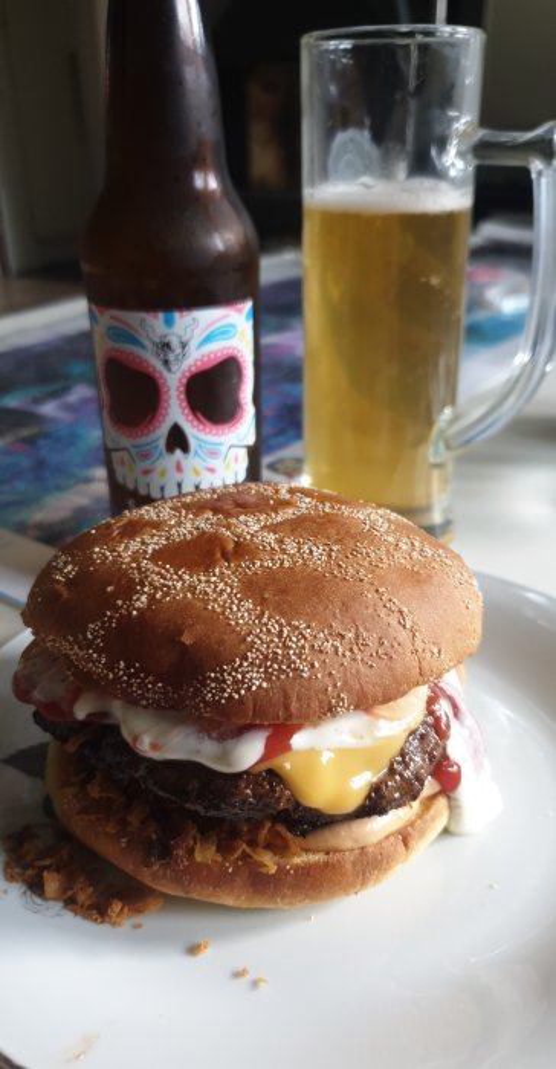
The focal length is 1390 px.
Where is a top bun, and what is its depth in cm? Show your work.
Pixel: (257, 607)
Opposite edges: (28, 607), (477, 607)
Size in pixels = 477 − 28 = 449 px
Real size ≈ 11.4 cm
Distance = focal length × real size ÷ size in pixels = 1390 × 11.4 ÷ 449 = 35.3 cm
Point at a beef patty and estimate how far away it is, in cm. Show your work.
Pixel: (246, 785)
Opposite edges: (38, 724), (420, 791)
Size in pixels = √((420 − 38)² + (791 − 724)²) = 388 px
Real size ≈ 9.8 cm
Distance = focal length × real size ÷ size in pixels = 1390 × 9.8 ÷ 388 = 35.1 cm
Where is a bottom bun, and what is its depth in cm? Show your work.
Pixel: (220, 865)
Opposite edges: (61, 822), (410, 859)
Size in pixels = √((410 − 61)² + (859 − 822)²) = 351 px
Real size ≈ 8.8 cm
Distance = focal length × real size ÷ size in pixels = 1390 × 8.8 ÷ 351 = 34.8 cm
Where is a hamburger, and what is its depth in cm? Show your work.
Pixel: (257, 695)
Opposite edges: (23, 654), (477, 732)
Size in pixels = √((477 − 23)² + (732 − 654)²) = 461 px
Real size ≈ 11.7 cm
Distance = focal length × real size ÷ size in pixels = 1390 × 11.7 ÷ 461 = 35.3 cm
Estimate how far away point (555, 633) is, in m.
0.441
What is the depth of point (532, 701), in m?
0.419
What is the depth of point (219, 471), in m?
0.462
